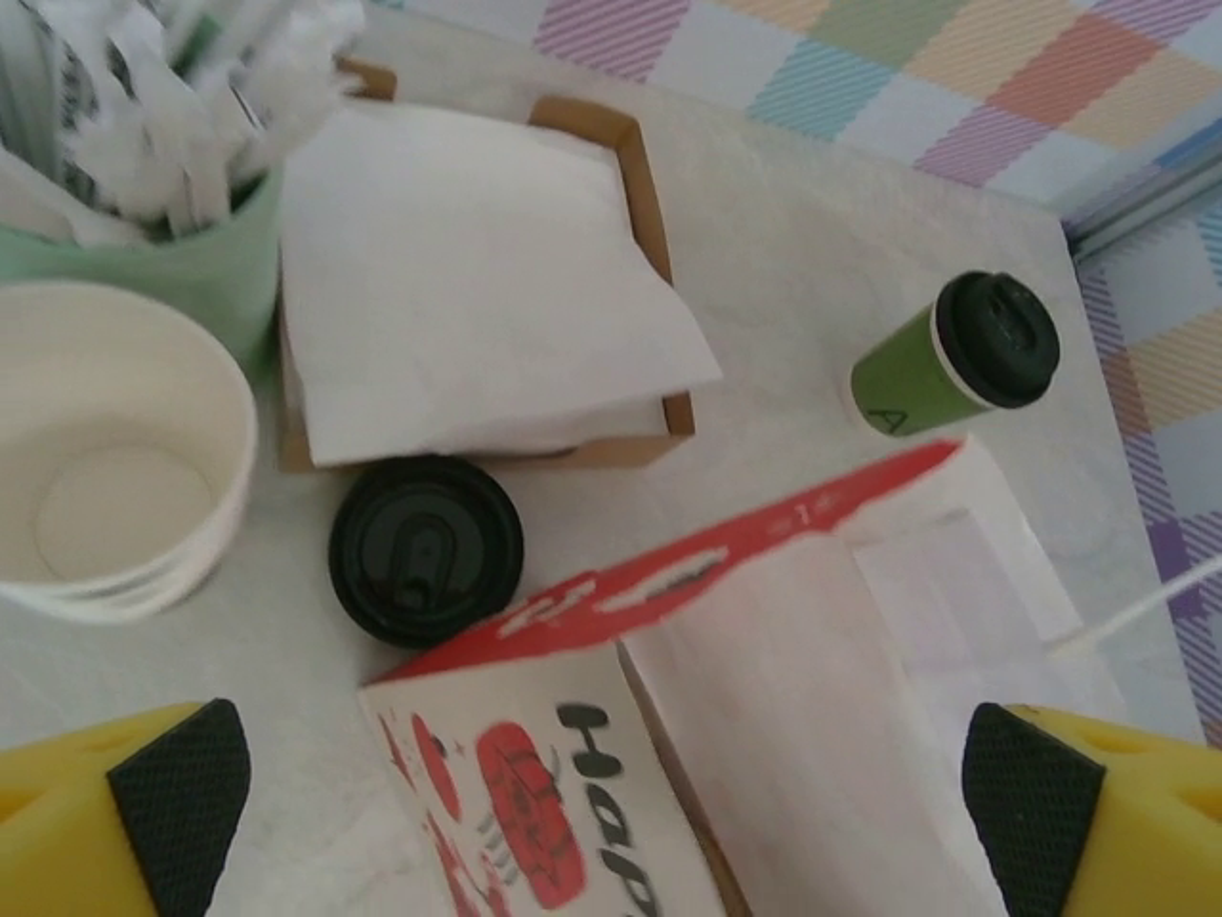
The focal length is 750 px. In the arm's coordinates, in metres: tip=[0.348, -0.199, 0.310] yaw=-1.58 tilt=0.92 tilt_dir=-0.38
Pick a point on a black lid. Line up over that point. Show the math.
Black lid: pixel (426, 533)
Spot straight below the gripper: (327, 758)
Gap right in the picture ~ 0.031 m
Gap up in the picture ~ 0.102 m
Picture right, in the arm's axes = (cos(yaw), sin(yaw)) = (cos(-1.58), sin(-1.58)) = (-0.009, -1.000)
Picture up, in the arm's axes = (-sin(yaw), cos(yaw)) = (1.000, -0.009)
Move = gap right * picture right + gap up * picture up = 0.031 * (-0.009, -1.000) + 0.102 * (1.000, -0.009) = (0.102, -0.032) m
Goal = tip + move = (0.348, -0.199) + (0.102, -0.032) = (0.450, -0.231) m
Length of the move = sqrt(0.102**2 + (-0.032)**2) = 0.107 m
Lined up already (within 0.02 m)? 0.107 >= 0.02, so no
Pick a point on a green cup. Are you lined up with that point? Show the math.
Green cup: pixel (978, 352)
Spot straight below the gripper: (327, 758)
Gap right in the picture ~ 0.315 m
Gap up in the picture ~ 0.216 m
Picture right, in the arm's axes = (cos(yaw), sin(yaw)) = (cos(-1.58), sin(-1.58)) = (-0.009, -1.000)
Picture up, in the arm's axes = (-sin(yaw), cos(yaw)) = (1.000, -0.009)
Move = gap right * picture right + gap up * picture up = 0.315 * (-0.009, -1.000) + 0.216 * (1.000, -0.009) = (0.213, -0.317) m
Goal = tip + move = (0.348, -0.199) + (0.213, -0.317) = (0.561, -0.516) m
Length of the move = sqrt(0.213**2 + (-0.317)**2) = 0.382 m
Lined up (within 0.02 m)? 0.382 >= 0.02, so no
